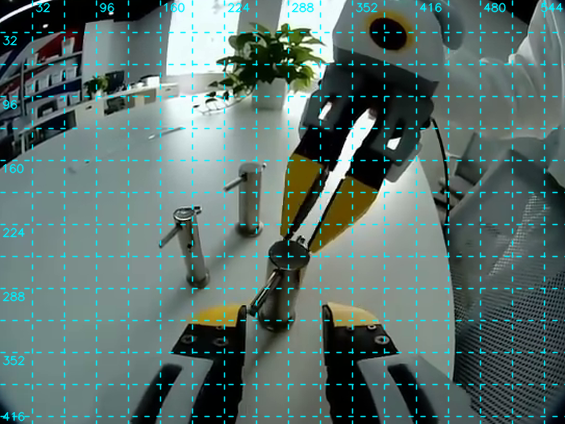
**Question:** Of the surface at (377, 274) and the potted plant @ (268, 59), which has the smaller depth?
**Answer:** That's the surface at (377, 274).

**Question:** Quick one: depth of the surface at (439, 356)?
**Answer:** Approximately 11.1 centimetres.

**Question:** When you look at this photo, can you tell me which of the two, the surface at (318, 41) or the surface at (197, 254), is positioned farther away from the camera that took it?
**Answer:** The surface at (318, 41) is the farther one.

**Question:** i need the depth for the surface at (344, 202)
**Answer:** It's roughly 11.5 centimetres from the lens.

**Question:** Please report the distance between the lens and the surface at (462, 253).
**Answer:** The camera is 20.0 centimetres from the surface at (462, 253).

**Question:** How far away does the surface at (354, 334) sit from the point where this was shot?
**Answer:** The surface at (354, 334) sits about 8.0 centimetres away.

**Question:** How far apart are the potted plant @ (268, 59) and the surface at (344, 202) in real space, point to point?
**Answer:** Somewhere around 76.9 centimetres.

